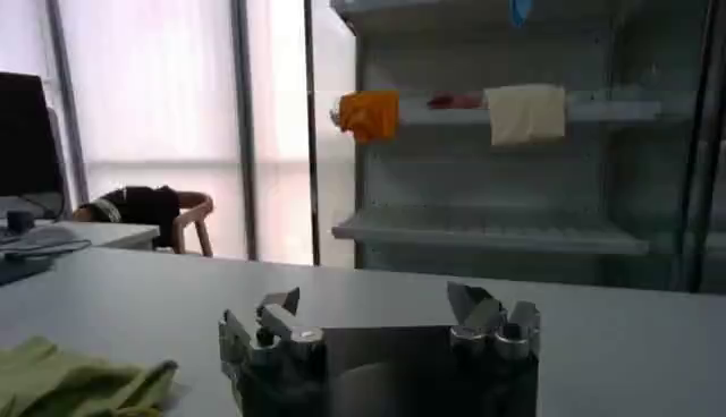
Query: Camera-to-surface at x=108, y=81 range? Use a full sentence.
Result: The distance from the camera to the surface at x=108, y=81 comes out to 2.14 m.
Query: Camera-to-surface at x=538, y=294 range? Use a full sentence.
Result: The distance from the camera to the surface at x=538, y=294 comes out to 0.54 m.
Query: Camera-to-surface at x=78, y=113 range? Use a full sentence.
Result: The distance from the camera to the surface at x=78, y=113 comes out to 2.25 m.
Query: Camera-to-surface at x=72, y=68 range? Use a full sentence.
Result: The distance from the camera to the surface at x=72, y=68 comes out to 2.20 m.
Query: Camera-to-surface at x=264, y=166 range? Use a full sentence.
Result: The distance from the camera to the surface at x=264, y=166 comes out to 1.96 m.
